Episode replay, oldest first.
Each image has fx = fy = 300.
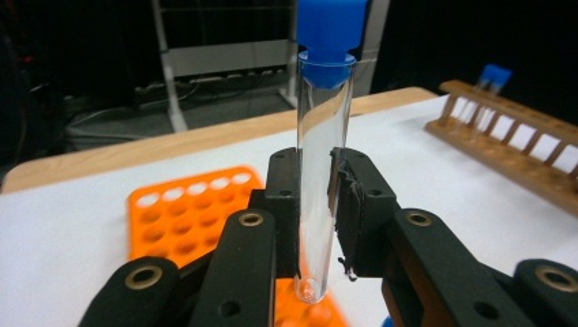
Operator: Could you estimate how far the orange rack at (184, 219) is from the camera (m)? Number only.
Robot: 0.26
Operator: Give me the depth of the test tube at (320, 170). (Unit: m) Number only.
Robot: 0.08
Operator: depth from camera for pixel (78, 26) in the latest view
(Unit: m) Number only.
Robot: 1.38
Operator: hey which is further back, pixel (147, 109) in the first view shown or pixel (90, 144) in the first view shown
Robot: pixel (147, 109) in the first view shown
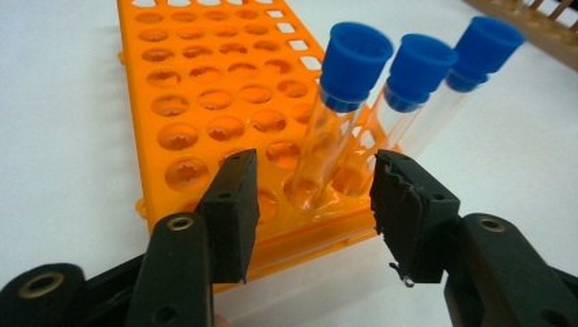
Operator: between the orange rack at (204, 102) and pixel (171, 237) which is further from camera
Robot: orange rack at (204, 102)
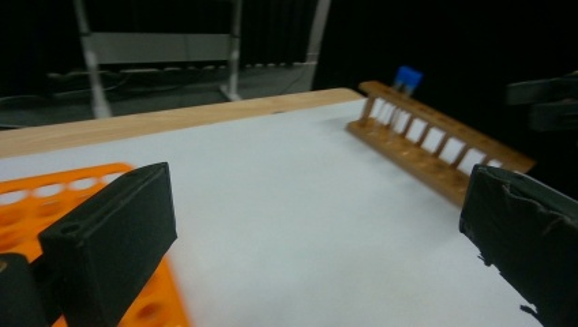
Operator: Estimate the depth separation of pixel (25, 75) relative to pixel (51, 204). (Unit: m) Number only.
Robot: 1.11
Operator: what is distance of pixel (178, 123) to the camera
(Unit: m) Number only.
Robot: 0.47
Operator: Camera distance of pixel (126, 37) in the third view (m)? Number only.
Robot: 1.46
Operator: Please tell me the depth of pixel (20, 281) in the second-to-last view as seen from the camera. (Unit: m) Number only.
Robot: 0.06
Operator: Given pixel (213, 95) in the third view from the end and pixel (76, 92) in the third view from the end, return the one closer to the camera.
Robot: pixel (76, 92) in the third view from the end
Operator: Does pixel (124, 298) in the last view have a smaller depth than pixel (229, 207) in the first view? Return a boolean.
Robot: true
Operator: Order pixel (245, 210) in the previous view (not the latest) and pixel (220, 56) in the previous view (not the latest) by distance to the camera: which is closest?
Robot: pixel (245, 210) in the previous view (not the latest)
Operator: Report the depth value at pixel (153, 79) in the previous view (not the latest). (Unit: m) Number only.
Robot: 0.16
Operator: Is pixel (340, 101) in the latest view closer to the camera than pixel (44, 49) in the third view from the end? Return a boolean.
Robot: true
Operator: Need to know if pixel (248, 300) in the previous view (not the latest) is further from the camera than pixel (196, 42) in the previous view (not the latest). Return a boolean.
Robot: false
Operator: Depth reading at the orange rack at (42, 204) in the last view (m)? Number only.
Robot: 0.22
